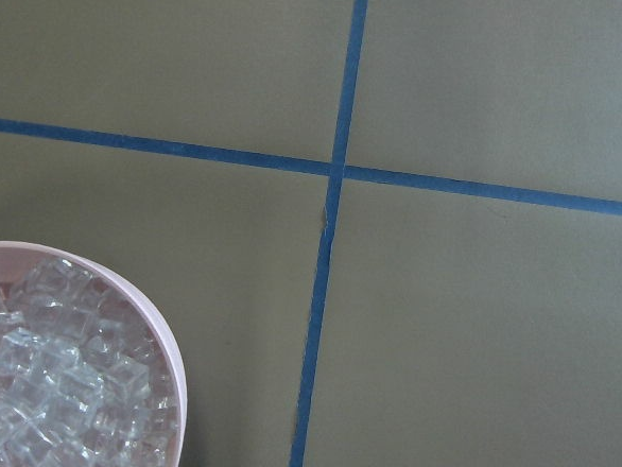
**Question:** What is the true 3D distance from the pink bowl at [174, 377] to the surface at [21, 188]? Answer in a sentence.
**Answer:** The 3D distance between the pink bowl at [174, 377] and the surface at [21, 188] comes to 208 millimeters.

**Question:** From the surface at [397, 99], how far is the surface at [574, 205]? Answer in a sentence.
**Answer:** The vector from the surface at [397, 99] to the surface at [574, 205] has a length of 155 millimeters.

**Question:** is the pink bowl at [174, 377] nearer to camera compared to the surface at [335, 455]
True or false?
**Answer:** true

**Question:** Judging from the image, how far is the surface at [375, 368] from the surface at [347, 338]? Answer in a sentence.
**Answer:** Between the surface at [375, 368] and the surface at [347, 338], the distance is 31 millimeters.

**Question:** The surface at [21, 188] is how far from the camera? Answer in a sentence.
**Answer:** In camera coordinates, the surface at [21, 188] has a depth of 373 millimeters.

**Question:** What is the depth value of the surface at [347, 338]? Answer in a sentence.
**Answer:** By my estimate, the surface at [347, 338] is 368 millimeters from the camera.

**Question:** Guess how far the surface at [375, 368] is from the lens. Answer in a sentence.
**Answer:** The surface at [375, 368] lies at roughly 368 millimeters from the camera.

**Question:** So is the surface at [574, 205] further from the camera than 500 millimeters, would you say? True or false?
**Answer:** false

